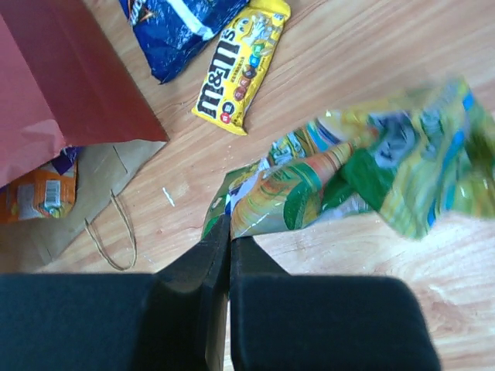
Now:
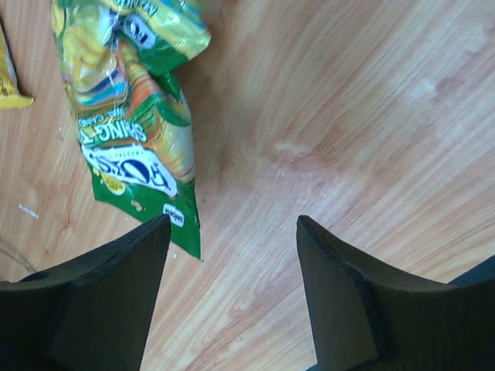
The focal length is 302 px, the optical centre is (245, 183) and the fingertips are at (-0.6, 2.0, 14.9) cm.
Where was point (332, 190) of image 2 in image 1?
[455, 338]
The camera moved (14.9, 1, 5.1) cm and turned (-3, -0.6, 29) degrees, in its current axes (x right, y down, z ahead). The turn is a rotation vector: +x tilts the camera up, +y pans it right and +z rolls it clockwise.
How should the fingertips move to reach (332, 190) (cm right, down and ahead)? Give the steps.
In image 1: (455, 338)
Lens distortion: small
Corrected for the turn = (455, 338) rotated by (3, 0.6, -29) degrees = (501, 201)
Parallax in x = 501 - 332 = 169 px
Pixels from centre = 501 - 245 = 256 px
Depth = (focal length * move right - pixels from centre * move ahead) / parallax = (302 * 14.9 - 256 * 5.1) / 169 = (4499.8 - 1305.6) / 169 = 3194.2 / 169 = 18.9 cm
Right of the camera = (x - centre x) * depth / focal length = (332 - 245) * 18.9 / 302 = 5.4 cm
Down from the camera = (y - centre y) * depth / focal length = (190 - 183) * 18.9 / 302 = 0.4 cm
From the fingertips = (right, down, depth) - fingertips = (5.4, 0.4, 18.9) - (-0.6, 2.0, 14.9) = (6.0, -1.6, 4.0) cm
Between the fingers? no
